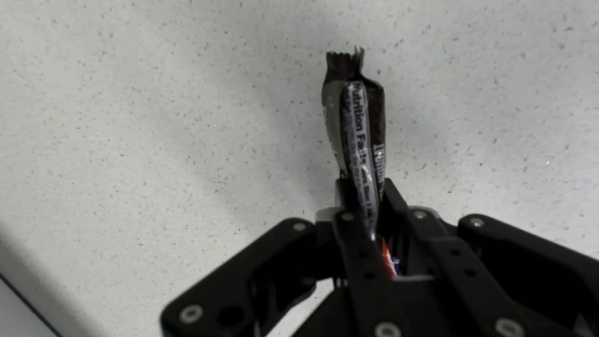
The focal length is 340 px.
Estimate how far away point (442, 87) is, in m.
0.194
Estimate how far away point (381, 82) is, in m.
0.202
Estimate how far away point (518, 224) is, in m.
0.211
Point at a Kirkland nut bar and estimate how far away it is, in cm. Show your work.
Pixel: (352, 92)
Endpoints: (331, 145), (384, 143)
Size in the image = √((384 - 331)² + (145 - 143)²) = 53 px
Actual size ≈ 2.3 cm
Depth = focal length × actual size / size in the image = 340 × 2.3 / 53 = 14.8 cm
